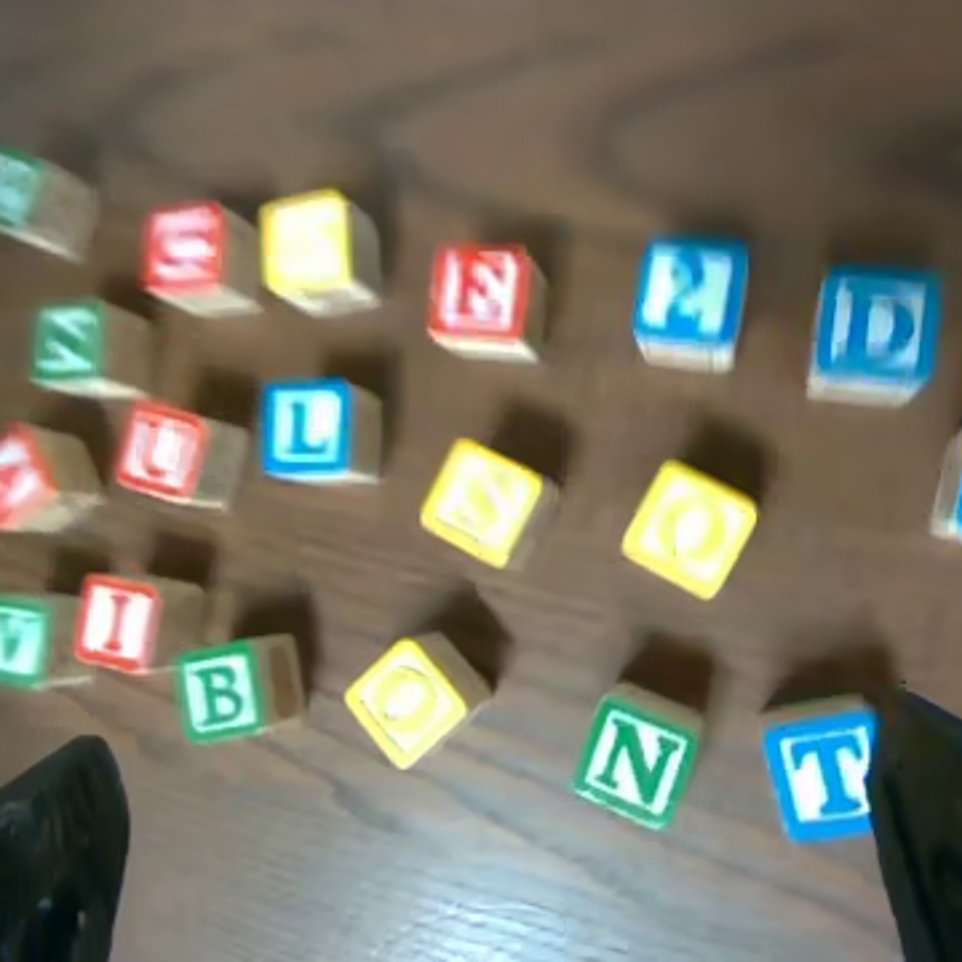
Would a finger opening of 70 mm be too small for the yellow-lettered cube at (696, 519)?
Answer:
nope
Quick check: is the blue-faced block at (688, 308) less than 71 mm wide?
Answer:
yep
Relative to the blue-faced block at (688, 308), how far left/right, up/down and forward/back is the yellow-lettered cube at (696, 519), using the camera's directions?
Answer:
right 1 mm, down 61 mm, back 7 mm
